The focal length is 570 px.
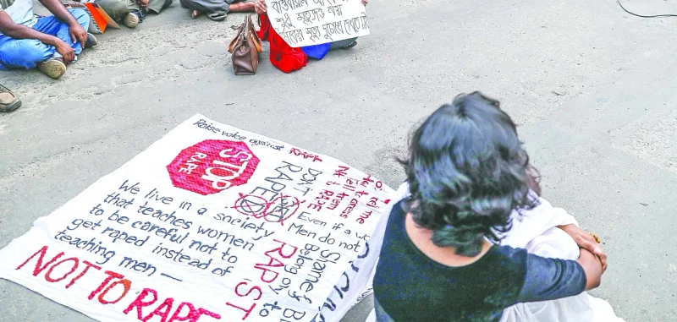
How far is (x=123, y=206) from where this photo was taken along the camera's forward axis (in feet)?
9.94

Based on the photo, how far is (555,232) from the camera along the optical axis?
1901 mm

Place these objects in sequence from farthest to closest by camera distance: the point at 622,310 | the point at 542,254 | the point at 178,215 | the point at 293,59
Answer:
1. the point at 293,59
2. the point at 178,215
3. the point at 622,310
4. the point at 542,254

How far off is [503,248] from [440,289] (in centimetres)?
20

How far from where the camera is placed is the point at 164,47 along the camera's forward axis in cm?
480

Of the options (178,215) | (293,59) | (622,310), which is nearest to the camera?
(622,310)

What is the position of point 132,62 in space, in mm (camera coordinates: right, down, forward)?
(-1642, -782, 4555)

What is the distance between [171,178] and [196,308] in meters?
0.96

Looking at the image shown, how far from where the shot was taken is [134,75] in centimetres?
438

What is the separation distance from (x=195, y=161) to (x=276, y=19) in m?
1.51

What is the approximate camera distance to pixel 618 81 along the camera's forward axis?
4223 millimetres

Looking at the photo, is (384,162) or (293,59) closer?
(384,162)

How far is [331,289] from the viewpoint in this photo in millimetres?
2475

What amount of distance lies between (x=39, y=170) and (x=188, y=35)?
2055mm

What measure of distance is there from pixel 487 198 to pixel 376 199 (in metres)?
1.69

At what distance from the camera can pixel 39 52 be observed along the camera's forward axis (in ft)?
14.0

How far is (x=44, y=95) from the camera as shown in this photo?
163 inches

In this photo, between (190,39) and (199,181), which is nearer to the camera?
(199,181)

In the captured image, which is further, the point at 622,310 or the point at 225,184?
the point at 225,184

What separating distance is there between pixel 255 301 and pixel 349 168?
1.05 metres

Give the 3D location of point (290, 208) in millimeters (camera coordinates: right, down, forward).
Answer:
(-252, 249, 3008)

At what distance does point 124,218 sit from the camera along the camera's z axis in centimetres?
296

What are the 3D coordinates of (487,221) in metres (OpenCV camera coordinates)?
(0.37, 0.15, 1.42)
